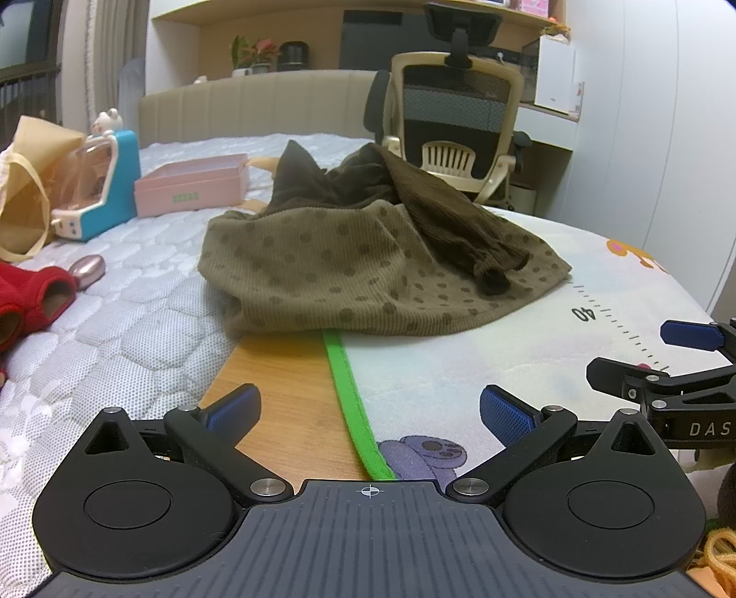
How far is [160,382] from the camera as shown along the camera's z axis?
0.221m

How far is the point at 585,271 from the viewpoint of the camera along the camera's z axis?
0.412 m

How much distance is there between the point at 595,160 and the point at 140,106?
254.1 centimetres

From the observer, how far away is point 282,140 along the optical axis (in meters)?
1.340

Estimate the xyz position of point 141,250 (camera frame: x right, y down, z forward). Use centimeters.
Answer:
(-32.1, -7.8, 40.2)

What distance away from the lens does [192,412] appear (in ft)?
0.300

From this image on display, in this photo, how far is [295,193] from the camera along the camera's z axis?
0.437 metres

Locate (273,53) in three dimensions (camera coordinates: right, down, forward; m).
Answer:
(-0.577, -1.491, 1.572)

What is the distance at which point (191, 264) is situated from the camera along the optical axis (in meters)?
0.364

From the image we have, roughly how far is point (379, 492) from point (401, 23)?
2.237 meters

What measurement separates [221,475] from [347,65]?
218.7cm

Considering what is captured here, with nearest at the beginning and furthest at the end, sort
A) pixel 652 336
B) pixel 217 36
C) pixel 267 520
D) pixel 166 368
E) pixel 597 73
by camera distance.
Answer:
pixel 267 520, pixel 166 368, pixel 652 336, pixel 597 73, pixel 217 36

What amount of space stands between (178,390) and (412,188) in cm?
32.6

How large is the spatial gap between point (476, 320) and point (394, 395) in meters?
0.115

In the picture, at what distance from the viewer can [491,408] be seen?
125 mm

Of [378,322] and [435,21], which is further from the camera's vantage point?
[435,21]

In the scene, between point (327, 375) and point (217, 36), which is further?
point (217, 36)

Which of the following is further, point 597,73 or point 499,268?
point 597,73

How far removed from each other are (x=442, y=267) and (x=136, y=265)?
0.376 metres

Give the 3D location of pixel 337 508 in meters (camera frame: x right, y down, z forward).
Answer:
(-0.006, 0.037, 0.054)

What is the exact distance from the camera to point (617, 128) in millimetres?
983

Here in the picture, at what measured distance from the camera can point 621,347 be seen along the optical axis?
0.276 m

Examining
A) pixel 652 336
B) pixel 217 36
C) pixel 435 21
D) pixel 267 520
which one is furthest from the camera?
pixel 217 36
